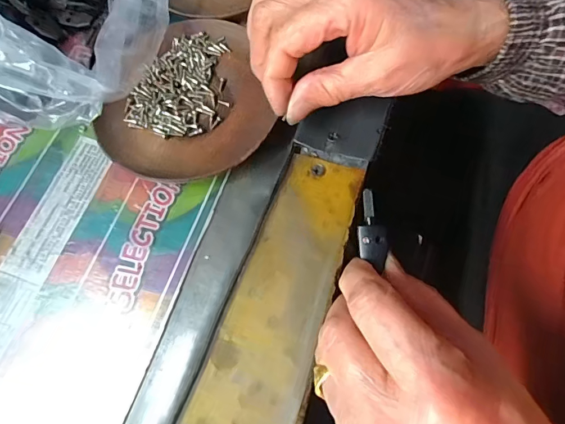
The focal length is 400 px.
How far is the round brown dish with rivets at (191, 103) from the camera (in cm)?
25.3
